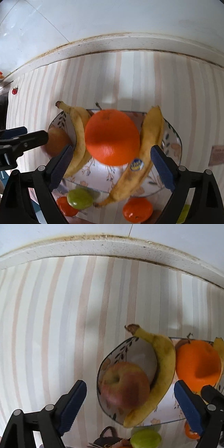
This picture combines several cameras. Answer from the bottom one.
1. What's nearer the camera in this picture, the red apple @ x=125, y=388 or the green fruit @ x=145, y=442?
The red apple
2. Any idea how wide the red apple @ x=125, y=388 is?
Approx. 6.2 centimeters
